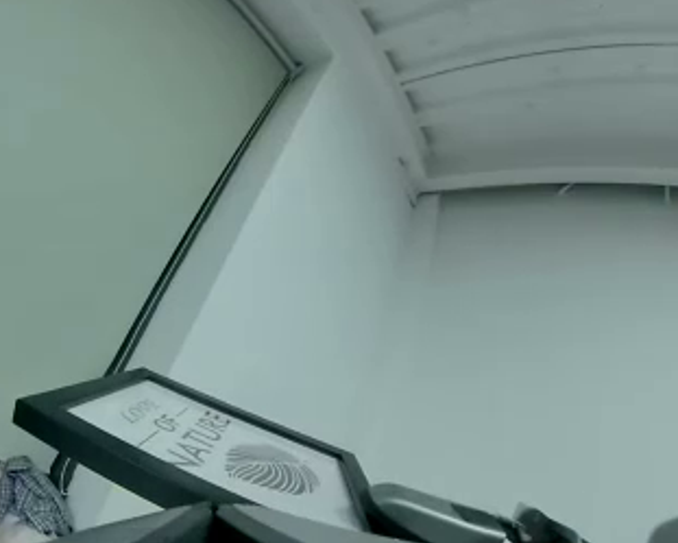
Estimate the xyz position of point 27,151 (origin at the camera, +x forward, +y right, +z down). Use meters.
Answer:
(0.632, -0.787, -0.392)

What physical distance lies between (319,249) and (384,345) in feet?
1.91

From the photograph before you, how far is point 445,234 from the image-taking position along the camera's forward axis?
1.79m

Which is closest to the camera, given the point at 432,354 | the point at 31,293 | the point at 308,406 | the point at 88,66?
the point at 31,293

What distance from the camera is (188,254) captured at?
96.7 cm

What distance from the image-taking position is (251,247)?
93.2 centimetres

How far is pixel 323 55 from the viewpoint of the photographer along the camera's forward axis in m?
1.40

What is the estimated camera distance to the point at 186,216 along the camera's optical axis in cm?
104.7

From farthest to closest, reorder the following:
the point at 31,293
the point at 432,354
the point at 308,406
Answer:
the point at 432,354
the point at 308,406
the point at 31,293

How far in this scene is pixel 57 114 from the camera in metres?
0.70

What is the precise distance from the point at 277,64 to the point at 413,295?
1220 millimetres

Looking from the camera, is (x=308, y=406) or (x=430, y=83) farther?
(x=430, y=83)

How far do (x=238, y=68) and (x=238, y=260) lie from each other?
2.951 feet

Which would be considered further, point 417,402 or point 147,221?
point 417,402

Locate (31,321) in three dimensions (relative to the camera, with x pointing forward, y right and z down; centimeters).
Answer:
(61.7, -80.4, 9.7)

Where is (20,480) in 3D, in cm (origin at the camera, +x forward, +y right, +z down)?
(42.4, -72.7, 48.9)

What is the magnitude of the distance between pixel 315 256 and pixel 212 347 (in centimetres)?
53.1

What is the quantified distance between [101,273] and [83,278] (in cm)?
5.5

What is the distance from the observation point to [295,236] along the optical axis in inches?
43.74

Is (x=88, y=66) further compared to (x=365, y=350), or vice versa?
(x=365, y=350)

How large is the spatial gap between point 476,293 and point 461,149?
80.4 centimetres

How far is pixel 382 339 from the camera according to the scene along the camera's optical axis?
1.58 meters

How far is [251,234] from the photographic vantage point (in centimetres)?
93.3
